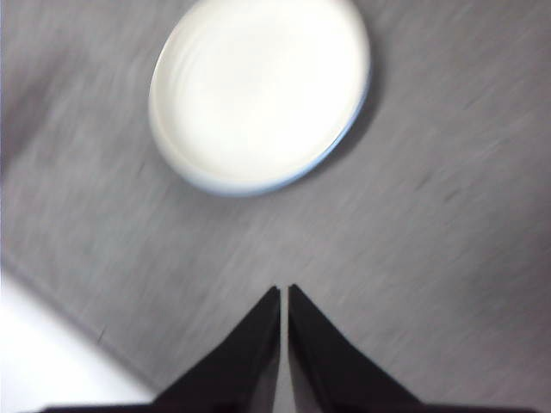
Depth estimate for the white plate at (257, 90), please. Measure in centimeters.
Around 38.7 cm
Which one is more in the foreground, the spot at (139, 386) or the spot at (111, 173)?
The spot at (139, 386)
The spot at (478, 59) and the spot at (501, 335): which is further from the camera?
The spot at (478, 59)
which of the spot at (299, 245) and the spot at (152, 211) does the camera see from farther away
The spot at (152, 211)
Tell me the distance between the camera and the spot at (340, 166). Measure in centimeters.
Around 34.5 cm
